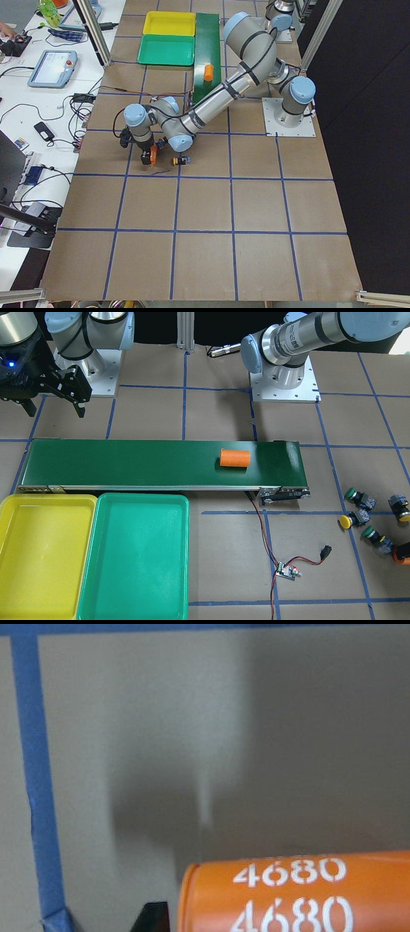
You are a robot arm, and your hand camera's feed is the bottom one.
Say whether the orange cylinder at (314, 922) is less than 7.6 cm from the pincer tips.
yep

